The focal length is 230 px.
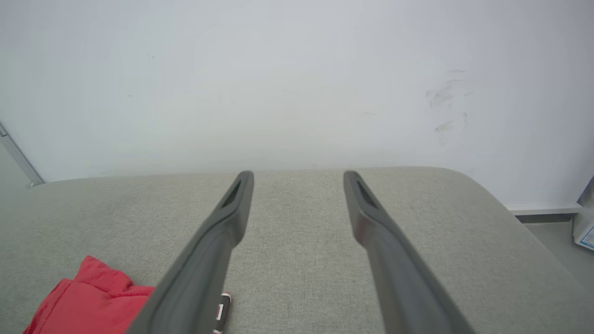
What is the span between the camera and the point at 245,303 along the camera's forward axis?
251 mm

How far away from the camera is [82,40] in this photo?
56.4cm

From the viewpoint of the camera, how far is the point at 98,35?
556 mm

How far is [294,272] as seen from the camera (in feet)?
0.917

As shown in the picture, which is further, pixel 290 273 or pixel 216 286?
pixel 290 273

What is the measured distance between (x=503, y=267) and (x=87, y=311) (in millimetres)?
481

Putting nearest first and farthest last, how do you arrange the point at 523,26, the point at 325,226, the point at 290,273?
1. the point at 290,273
2. the point at 325,226
3. the point at 523,26

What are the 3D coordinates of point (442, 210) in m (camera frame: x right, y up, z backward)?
(0.237, -0.076, -0.360)

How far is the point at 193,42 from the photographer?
1.798 ft

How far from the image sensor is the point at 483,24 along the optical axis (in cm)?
48.2

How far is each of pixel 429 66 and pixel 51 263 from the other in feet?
2.670

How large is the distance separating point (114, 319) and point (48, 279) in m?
0.183

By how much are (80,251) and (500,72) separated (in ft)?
3.007

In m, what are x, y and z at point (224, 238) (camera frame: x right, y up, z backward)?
(-0.023, -0.024, -0.074)

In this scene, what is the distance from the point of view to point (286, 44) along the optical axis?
0.534m

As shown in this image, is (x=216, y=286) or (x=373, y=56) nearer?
(x=216, y=286)

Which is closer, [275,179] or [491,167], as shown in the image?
[275,179]

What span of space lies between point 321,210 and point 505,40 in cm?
57.8

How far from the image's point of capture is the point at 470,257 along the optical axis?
28.4 centimetres

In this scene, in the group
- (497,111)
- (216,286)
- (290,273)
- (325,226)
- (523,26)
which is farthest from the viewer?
(497,111)

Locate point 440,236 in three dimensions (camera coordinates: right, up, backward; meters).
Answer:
(0.204, -0.103, -0.314)

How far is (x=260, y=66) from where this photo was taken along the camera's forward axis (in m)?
0.562

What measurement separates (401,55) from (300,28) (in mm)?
243
